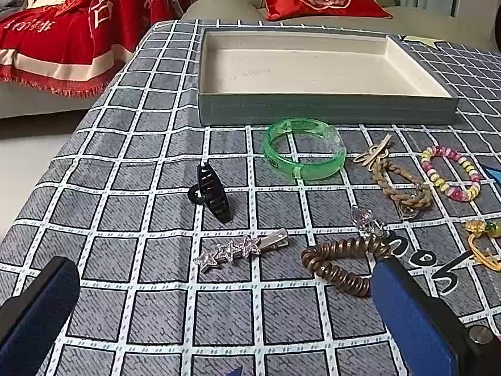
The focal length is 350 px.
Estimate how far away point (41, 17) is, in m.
1.081
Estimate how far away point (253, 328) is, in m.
0.184
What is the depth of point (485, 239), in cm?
22.0
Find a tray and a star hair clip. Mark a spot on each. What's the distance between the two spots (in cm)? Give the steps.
Tray: pixel (256, 74), depth ≈ 43.5 cm
Star hair clip: pixel (250, 246), depth ≈ 22.9 cm
Difference in the image plane ≈ 16.8 cm
Depth difference = 43.5 - 22.9 = 20.6 cm
Total distance = sqrt(difference in the image plane^2 + depth difference^2) = sqrt(16.8^2 + 20.6^2) = 26.6 cm
